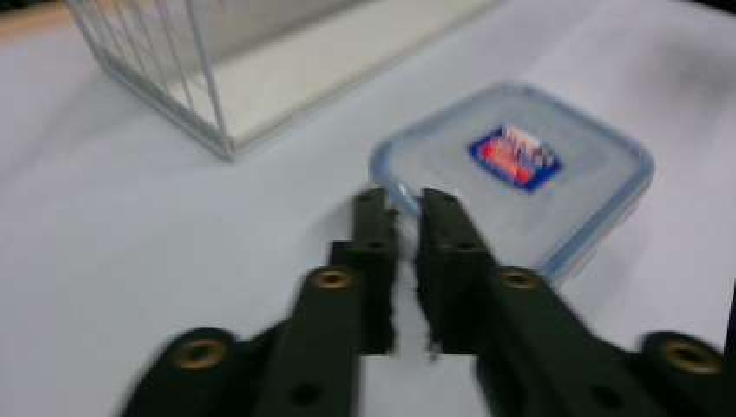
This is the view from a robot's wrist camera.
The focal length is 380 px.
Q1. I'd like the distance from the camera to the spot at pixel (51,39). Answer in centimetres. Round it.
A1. 31

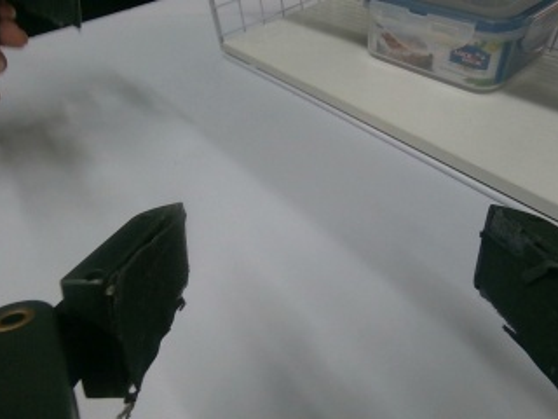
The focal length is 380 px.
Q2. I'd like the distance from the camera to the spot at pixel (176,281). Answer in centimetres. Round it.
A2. 9

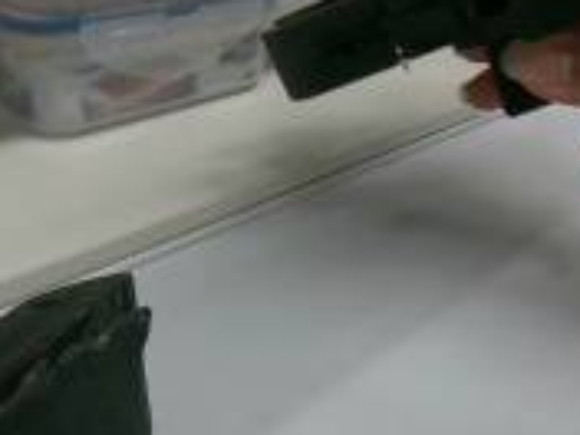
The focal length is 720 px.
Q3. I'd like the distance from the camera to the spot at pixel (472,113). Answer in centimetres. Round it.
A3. 38

